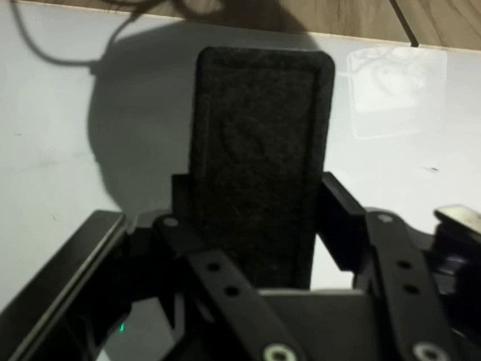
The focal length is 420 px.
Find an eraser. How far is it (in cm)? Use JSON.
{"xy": [258, 151], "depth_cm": 15.2}
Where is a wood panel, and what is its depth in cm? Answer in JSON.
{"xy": [332, 0], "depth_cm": 67.4}
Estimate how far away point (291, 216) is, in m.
0.152
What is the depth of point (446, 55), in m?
0.557
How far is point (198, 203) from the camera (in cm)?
15.4
